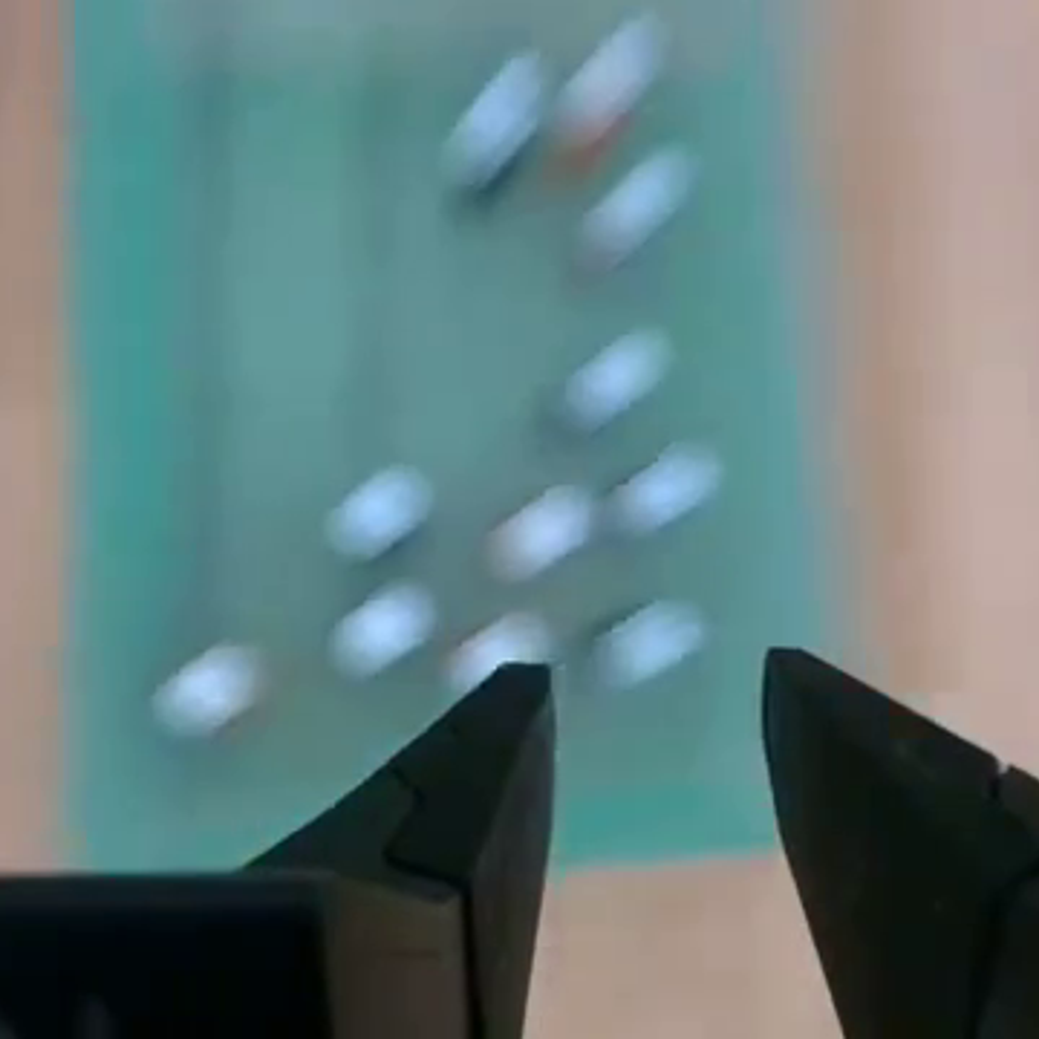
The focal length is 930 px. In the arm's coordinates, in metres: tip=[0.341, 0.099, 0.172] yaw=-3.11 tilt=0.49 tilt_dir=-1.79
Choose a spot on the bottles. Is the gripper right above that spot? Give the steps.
Bottles: pixel (541, 535)
Where the gripper would land: (532, 649)
Error right in the picture ≈ -0.001 m
Error up in the picture ≈ 0.031 m
Picture right, in the arm's axes = (cos(yaw), sin(yaw)) = (cos(-3.11), sin(-3.11)) = (-1.000, -0.032)
Picture up, in the arm's axes = (-sin(yaw), cos(yaw)) = (0.032, -1.000)
Move = error right × picture right + error up × picture up = -0.001 × (-1.000, -0.032) + 0.031 × (0.032, -1.000) = (0.002, -0.031) m
New position = tip + move = (0.341, 0.099) + (0.002, -0.031) = (0.343, 0.068) m
Length of the move = √(0.002² + (-0.031)²) = 0.031 m
Lined up (within 0.02 m)? 0.031 ≥ 0.02, so no
